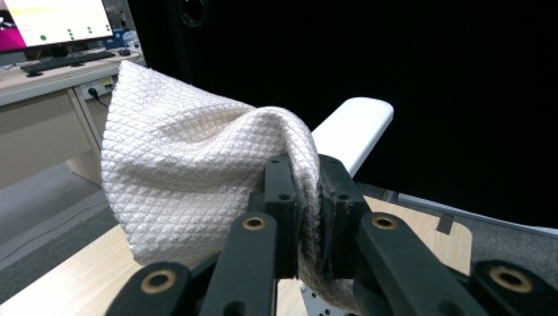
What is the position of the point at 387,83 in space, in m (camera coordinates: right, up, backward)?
(0.413, 0.285, -1.080)

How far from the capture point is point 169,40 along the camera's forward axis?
56.86 inches

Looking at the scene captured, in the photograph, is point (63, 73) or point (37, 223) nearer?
point (63, 73)

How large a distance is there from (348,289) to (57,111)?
1.75 meters

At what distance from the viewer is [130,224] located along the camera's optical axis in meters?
0.09

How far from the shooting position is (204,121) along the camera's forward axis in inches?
4.39

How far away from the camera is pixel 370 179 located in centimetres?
134.4

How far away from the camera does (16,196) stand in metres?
1.84

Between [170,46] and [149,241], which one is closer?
[149,241]

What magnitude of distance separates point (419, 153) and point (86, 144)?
5.548 ft

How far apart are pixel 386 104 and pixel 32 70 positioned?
5.947 feet

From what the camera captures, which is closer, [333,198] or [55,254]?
[333,198]

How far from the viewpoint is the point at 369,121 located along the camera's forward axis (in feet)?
0.60

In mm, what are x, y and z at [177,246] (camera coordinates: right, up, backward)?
(-35, -30, -98)

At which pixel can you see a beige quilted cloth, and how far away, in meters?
[191, 171], 0.097 meters

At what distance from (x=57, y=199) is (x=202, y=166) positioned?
2.18 m

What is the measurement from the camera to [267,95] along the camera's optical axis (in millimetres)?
1380

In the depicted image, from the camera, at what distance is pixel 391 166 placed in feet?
4.10
